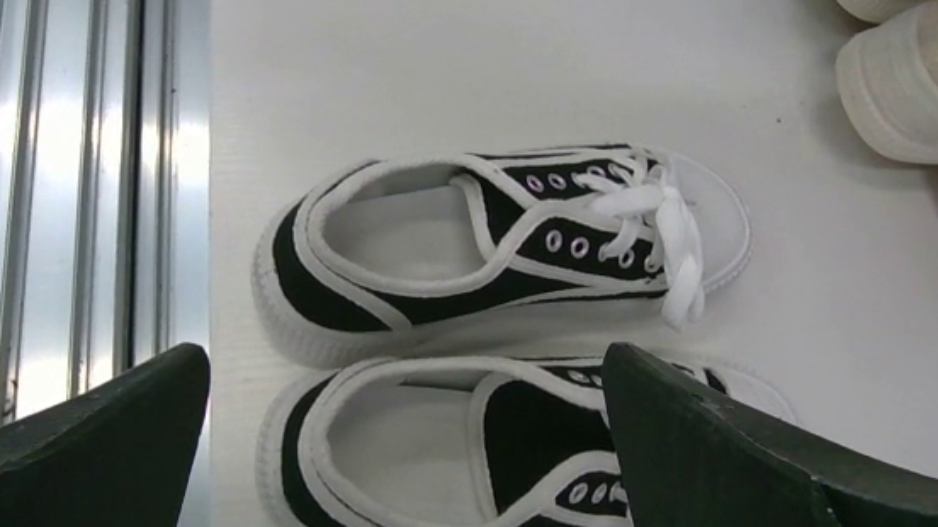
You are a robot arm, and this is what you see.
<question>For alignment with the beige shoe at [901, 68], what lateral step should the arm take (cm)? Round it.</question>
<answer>right 25 centimeters</answer>
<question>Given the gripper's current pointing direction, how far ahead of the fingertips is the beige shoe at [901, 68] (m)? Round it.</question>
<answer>~0.22 meters</answer>
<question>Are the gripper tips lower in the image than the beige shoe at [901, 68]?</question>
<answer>yes</answer>
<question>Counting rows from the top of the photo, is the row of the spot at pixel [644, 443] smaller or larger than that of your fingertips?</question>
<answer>larger</answer>
